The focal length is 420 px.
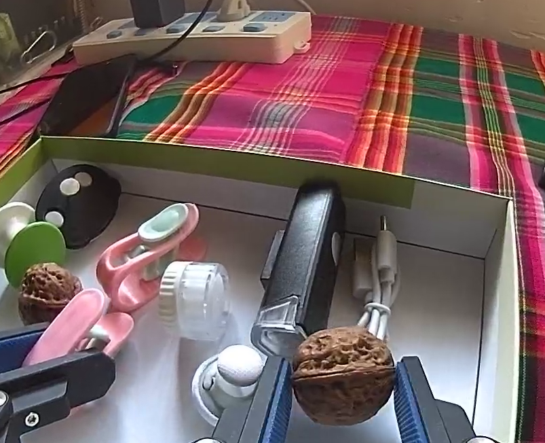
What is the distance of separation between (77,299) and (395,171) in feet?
0.532

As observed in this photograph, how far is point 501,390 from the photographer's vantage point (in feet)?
0.303

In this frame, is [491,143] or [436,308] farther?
[491,143]

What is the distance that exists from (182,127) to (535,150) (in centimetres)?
22.3

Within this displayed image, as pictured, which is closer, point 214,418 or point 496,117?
point 214,418

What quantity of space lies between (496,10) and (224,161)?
1.234 feet

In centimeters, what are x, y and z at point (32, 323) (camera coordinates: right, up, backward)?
(-9.7, -3.7, -14.3)

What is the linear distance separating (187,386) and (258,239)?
0.070 m

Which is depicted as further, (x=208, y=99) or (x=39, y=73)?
(x=39, y=73)

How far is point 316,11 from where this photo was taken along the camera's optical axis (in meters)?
0.446

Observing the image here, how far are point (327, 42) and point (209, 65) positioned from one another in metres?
0.110

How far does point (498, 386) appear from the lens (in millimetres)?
97

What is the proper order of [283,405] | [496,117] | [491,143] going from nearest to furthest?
[283,405]
[491,143]
[496,117]

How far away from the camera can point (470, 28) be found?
0.388 m

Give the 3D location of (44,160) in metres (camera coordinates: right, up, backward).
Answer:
(-0.134, 0.038, -0.217)

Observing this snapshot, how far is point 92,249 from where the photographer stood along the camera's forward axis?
0.190 metres

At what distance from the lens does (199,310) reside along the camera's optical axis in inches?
5.17

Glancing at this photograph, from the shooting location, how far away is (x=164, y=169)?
0.192 meters

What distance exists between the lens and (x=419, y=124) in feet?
0.790

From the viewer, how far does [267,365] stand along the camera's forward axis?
108 mm

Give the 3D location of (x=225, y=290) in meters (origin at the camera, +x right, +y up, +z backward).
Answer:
(-0.017, -0.024, -0.149)

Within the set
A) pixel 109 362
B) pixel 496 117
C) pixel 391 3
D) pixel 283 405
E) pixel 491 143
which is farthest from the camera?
pixel 391 3

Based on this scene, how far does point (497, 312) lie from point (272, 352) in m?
0.074
